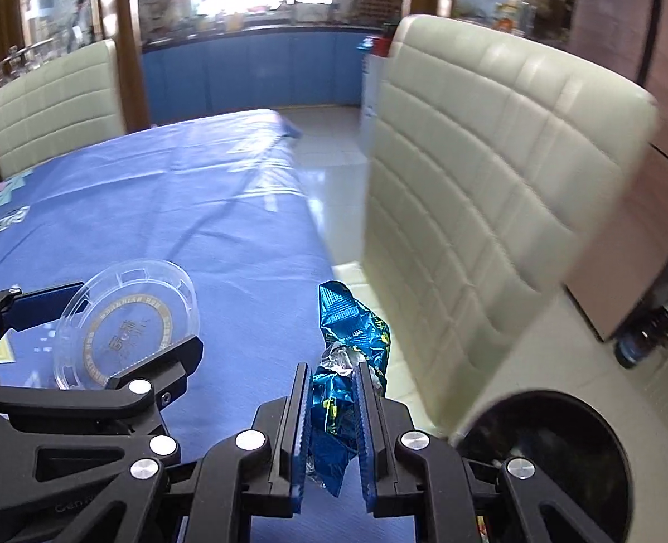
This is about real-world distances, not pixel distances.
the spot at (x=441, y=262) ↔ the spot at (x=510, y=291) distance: 13.0 centimetres
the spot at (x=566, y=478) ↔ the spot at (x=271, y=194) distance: 45.8 centimetres
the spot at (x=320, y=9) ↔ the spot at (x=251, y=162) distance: 320.8 centimetres
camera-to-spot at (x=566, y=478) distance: 26.9 centimetres
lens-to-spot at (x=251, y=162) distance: 39.8 centimetres
